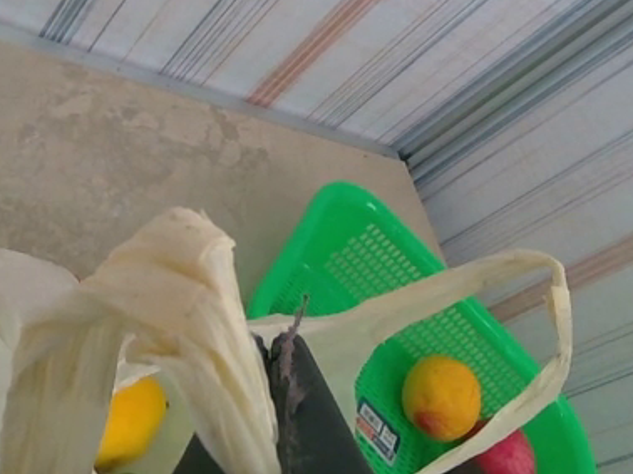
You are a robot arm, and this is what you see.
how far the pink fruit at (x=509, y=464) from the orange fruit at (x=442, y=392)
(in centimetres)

~9.1 cm

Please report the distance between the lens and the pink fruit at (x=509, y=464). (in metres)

Roughly 0.589 m.

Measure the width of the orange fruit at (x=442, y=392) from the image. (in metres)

The orange fruit at (x=442, y=392): about 0.069 m.

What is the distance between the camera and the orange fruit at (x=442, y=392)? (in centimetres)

58.9 cm, roughly.

